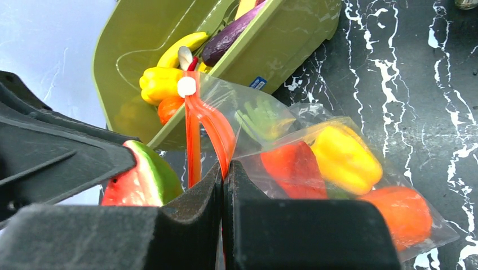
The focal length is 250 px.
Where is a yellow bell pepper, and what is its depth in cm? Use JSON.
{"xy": [160, 78], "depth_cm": 41.7}
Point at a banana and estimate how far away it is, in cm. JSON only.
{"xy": [193, 40], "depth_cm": 46.7}
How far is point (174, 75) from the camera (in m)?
0.426
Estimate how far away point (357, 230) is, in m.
0.032
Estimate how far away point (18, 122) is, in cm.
13.9
